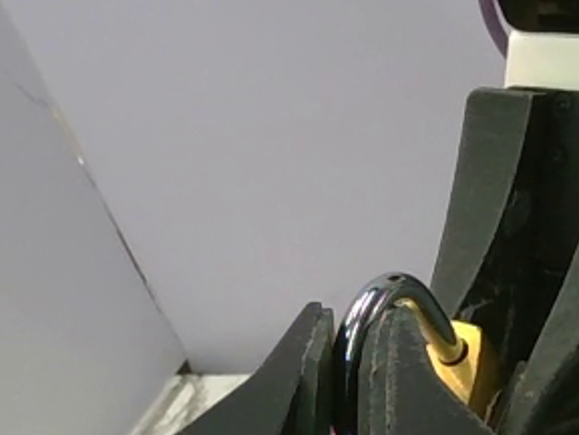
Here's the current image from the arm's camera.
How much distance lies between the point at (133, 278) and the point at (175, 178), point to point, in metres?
0.170 m.
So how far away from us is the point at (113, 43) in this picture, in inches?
35.2 in.
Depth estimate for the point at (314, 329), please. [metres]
0.129 m.
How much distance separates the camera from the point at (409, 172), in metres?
0.829 m.
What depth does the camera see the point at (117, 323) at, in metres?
1.020 m.
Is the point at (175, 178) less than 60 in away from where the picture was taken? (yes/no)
Yes.
